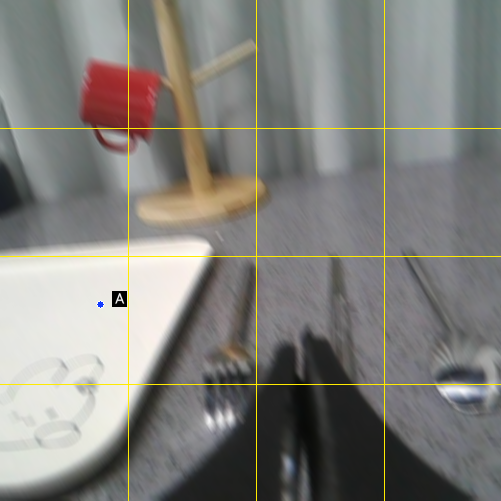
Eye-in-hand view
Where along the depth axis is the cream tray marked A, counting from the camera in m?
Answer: 0.382
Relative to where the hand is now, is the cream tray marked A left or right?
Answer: left
